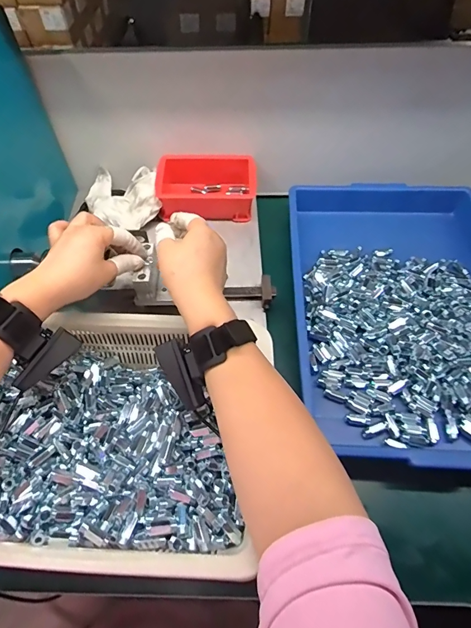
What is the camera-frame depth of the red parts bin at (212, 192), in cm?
59.3
